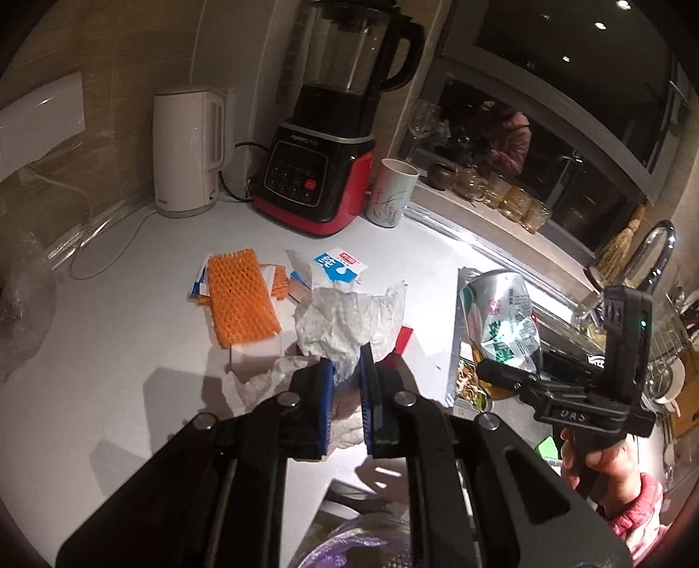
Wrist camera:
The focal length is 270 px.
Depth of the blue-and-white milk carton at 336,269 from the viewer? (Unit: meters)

About 0.387 meters from the camera.

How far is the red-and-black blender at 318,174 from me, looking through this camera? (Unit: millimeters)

Close to 428 millimeters.

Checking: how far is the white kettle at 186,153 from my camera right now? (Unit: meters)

It's 0.373 meters away.

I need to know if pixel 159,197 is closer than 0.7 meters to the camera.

Yes

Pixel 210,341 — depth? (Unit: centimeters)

Estimated at 30.2 centimeters.

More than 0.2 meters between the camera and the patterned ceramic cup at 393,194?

Yes

